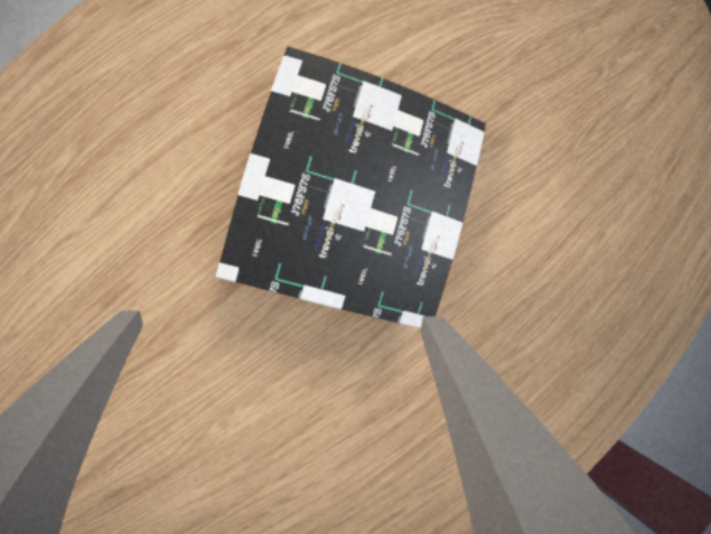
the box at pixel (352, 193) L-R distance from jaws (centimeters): right: 3.1
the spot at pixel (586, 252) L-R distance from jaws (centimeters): right: 25.4
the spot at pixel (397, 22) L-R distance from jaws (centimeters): right: 7.1
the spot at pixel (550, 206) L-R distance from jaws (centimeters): right: 20.4
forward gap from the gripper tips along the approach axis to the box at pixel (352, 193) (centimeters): 11.3
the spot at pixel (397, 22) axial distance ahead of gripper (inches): 8.1
